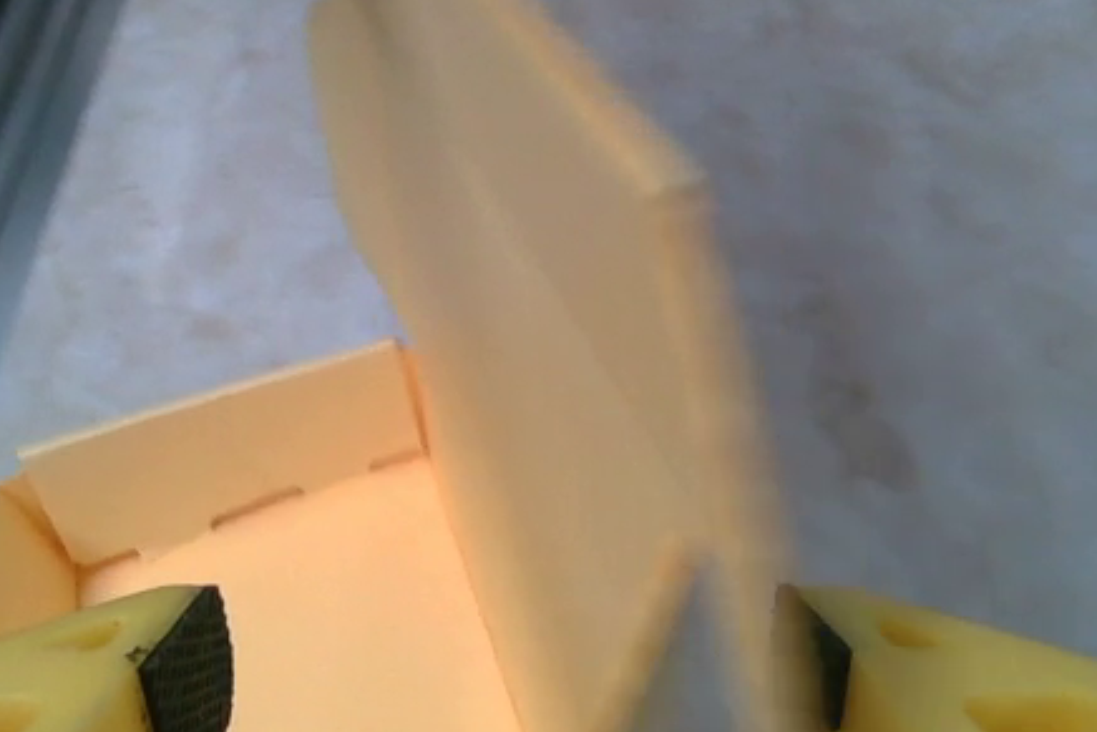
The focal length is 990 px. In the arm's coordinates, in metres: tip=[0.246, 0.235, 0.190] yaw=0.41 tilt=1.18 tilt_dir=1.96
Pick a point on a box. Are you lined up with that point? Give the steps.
Box: at (406, 499)
Spot straight below the gripper: below the image
Error right in the image: about -0.019 m
Error up in the image: about 0.101 m
Image right, in the arm's axes = (cos(yaw), sin(yaw)) = (cos(0.41), sin(0.41)) = (0.917, 0.399)
Image up, in the arm's axes = (-sin(yaw), cos(yaw)) = (-0.399, 0.917)
Move = error right * image right + error up * image up = -0.019 * (0.917, 0.399) + 0.101 * (-0.399, 0.917) = (-0.058, 0.085) m
Goal = tip + move = (0.246, 0.235) + (-0.058, 0.085) = (0.188, 0.320) m
Distance to move = sqrt((-0.058)^2 + 0.085^2) = 0.103 m
Lined up (within 0.02 m)? 0.103 >= 0.02, so no
